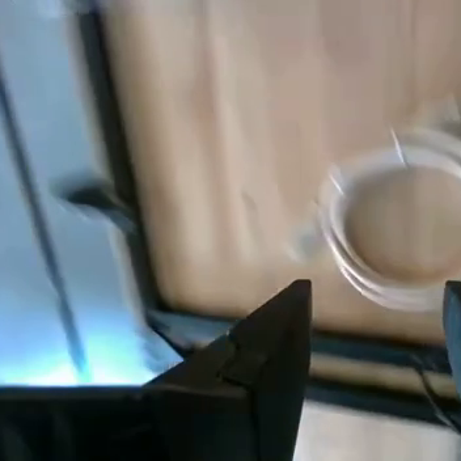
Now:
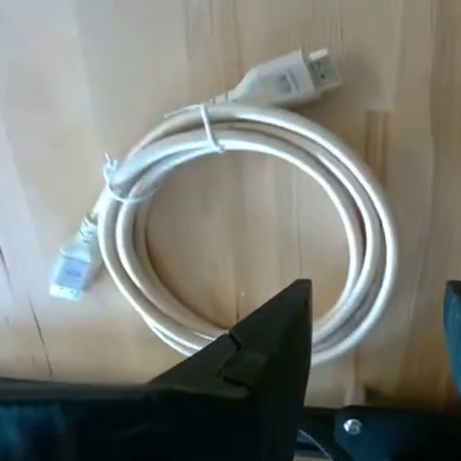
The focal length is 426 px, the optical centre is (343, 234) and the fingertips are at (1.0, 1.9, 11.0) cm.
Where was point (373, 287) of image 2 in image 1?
out of view
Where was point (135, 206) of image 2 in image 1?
[348, 202]
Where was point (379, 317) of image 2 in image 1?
out of view
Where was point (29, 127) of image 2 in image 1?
[287, 151]
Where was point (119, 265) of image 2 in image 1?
[335, 238]
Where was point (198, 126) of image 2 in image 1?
[393, 150]
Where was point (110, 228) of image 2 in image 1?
[331, 216]
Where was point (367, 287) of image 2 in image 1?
out of view
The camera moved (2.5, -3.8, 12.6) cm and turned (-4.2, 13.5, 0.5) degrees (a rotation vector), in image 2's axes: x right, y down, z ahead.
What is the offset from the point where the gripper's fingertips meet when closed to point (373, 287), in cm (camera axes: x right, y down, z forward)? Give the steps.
In image 1: out of view, so can't triangulate
Estimated depth ≈ 20.3 cm
Right of the camera = (x − centre x) × depth / focal length = (373 − 343) × 20.3 / 426 = 1.4 cm
Down from the camera = (y − centre y) × depth / focal length = (287 − 234) × 20.3 / 426 = 2.5 cm
From the fingertips = (right, down, depth) − fingertips = (1.4, 2.5, 20.3) − (1.0, 1.9, 11.0) = (0.4, 0.6, 9.3) cm
If I closed now, would that point be between the fingertips? no
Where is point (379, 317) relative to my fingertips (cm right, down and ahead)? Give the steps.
In image 1: out of view, so can't triangulate
Estimated depth ≈ 20.6 cm
Right of the camera = (x − centre x) × depth / focal length = (379 − 343) × 20.6 / 426 = 1.7 cm
Down from the camera = (y − centre y) × depth / focal length = (317 − 234) × 20.6 / 426 = 4.0 cm
From the fingertips = (right, down, depth) − fingertips = (1.7, 4.0, 20.6) − (1.0, 1.9, 11.0) = (0.7, 2.1, 9.6) cm
If I closed now, would that point be between the fingertips? no
